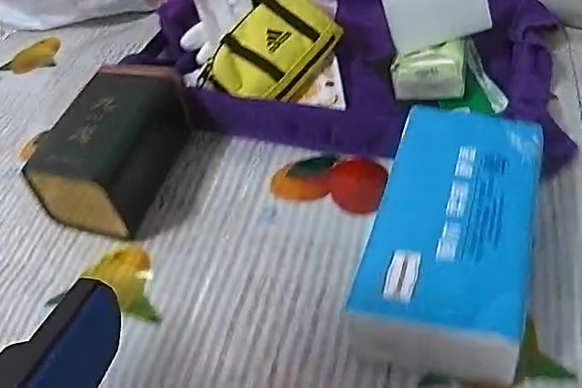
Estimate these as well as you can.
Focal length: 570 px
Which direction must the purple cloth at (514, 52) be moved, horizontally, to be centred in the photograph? left
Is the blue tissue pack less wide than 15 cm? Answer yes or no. yes
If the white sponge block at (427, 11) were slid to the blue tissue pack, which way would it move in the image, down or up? down
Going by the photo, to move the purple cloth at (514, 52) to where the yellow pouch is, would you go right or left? left
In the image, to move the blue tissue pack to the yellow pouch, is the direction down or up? up
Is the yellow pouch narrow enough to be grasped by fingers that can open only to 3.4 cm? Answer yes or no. no
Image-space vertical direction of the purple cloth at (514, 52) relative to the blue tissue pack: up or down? up
